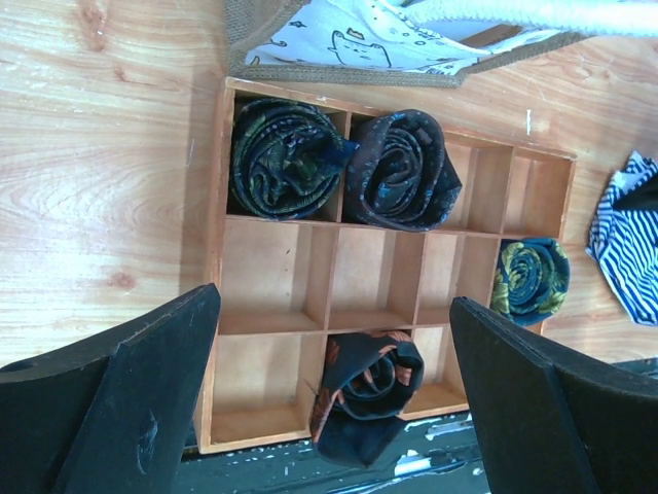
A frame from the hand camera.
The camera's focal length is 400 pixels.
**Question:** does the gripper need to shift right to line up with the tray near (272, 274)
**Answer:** No.

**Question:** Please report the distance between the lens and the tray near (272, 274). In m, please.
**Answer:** 0.333 m from the camera.

